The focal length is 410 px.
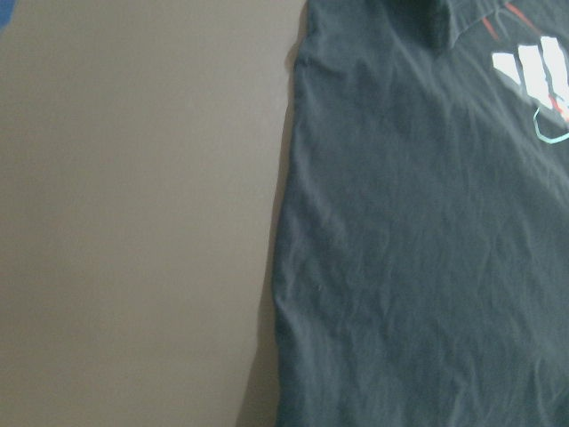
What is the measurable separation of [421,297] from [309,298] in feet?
0.294

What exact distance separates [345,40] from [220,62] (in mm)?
102

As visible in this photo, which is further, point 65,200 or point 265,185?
point 265,185

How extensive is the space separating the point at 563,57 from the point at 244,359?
0.470 m

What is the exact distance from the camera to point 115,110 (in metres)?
0.205

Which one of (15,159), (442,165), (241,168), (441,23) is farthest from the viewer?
(441,23)

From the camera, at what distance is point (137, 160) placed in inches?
8.10

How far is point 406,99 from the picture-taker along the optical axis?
310mm

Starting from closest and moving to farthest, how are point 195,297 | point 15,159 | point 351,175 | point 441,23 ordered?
point 15,159, point 195,297, point 351,175, point 441,23

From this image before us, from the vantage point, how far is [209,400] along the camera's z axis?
0.664 feet

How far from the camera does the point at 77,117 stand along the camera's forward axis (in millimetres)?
195

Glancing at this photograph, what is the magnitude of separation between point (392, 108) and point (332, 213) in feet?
0.328

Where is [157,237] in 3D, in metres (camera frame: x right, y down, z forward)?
(-0.063, 0.011, 0.204)

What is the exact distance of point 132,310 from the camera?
19.3 centimetres

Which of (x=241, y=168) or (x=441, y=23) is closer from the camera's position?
(x=241, y=168)

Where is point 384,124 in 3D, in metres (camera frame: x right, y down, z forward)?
(0.071, -0.065, 0.295)

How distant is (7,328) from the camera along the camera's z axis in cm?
16.8

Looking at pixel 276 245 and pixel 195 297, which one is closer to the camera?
pixel 195 297

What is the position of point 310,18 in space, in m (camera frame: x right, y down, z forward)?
(0.017, -0.134, 0.279)

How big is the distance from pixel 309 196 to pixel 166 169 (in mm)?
86

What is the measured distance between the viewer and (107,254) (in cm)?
19.2

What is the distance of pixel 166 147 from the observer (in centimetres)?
21.4

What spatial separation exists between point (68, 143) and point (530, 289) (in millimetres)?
350
